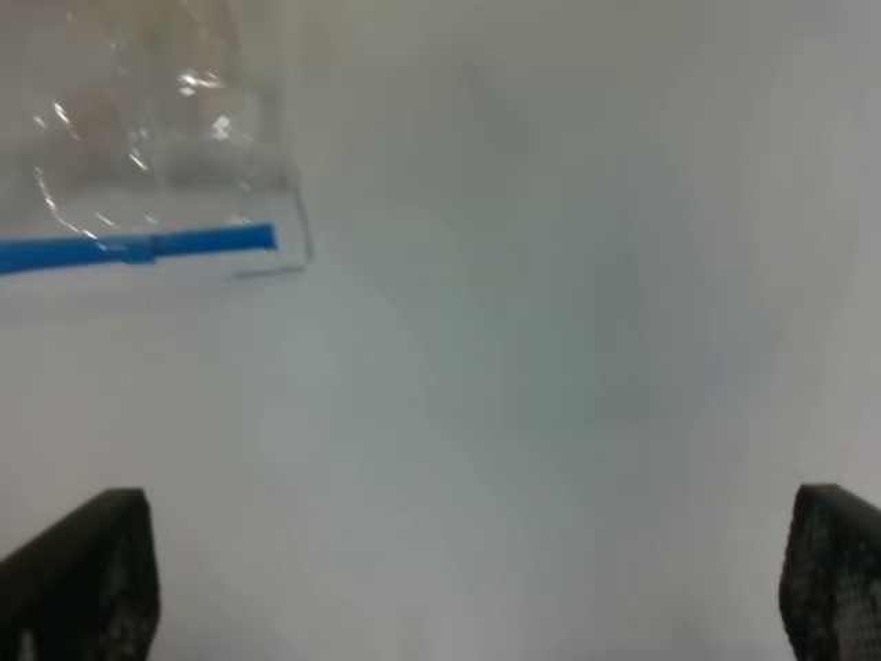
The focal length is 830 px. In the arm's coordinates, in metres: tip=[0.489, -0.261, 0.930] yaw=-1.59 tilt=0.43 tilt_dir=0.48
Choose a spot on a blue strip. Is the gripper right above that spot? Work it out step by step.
Blue strip: at (139, 248)
Where the gripper would land: (566, 404)
Offset right in the image ≈ -0.166 m
Offset up in the image ≈ 0.063 m
Image right, in the arm's axes = (cos(yaw), sin(yaw)) = (cos(-1.59), sin(-1.59)) = (-0.019, -1.000)
Image up, in the arm's axes = (-sin(yaw), cos(yaw)) = (1.000, -0.019)
Move = offset right × image right + offset up × image up = -0.166 × (-0.019, -1.000) + 0.063 × (1.000, -0.019) = (0.066, 0.165) m
Target = tip + move = (0.489, -0.261) + (0.066, 0.165) = (0.555, -0.096) m
Length of the move = √(0.066² + 0.165²) = 0.178 m
Lined up (within 0.02 m)? 0.178 ≥ 0.02, so no
